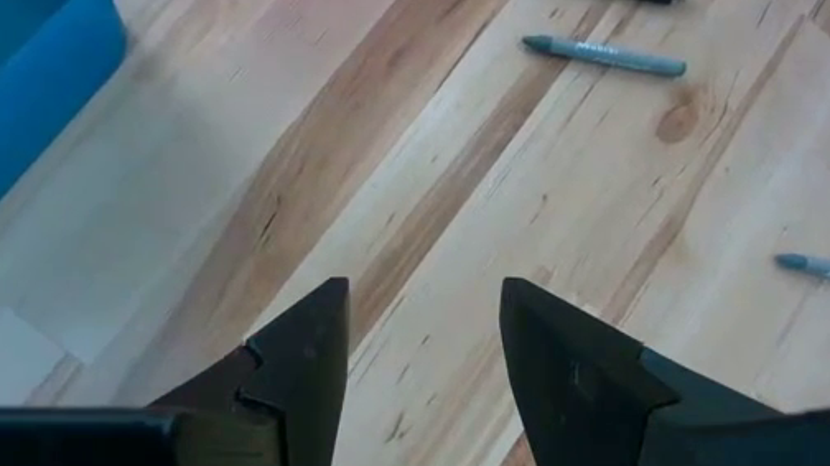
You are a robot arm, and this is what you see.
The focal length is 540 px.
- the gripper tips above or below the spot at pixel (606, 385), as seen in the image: above
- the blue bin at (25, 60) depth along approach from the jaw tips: 8.5 centimetres
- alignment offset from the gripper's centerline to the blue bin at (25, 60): left 13.0 centimetres; up 4.3 centimetres
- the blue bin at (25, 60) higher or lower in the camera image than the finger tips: higher
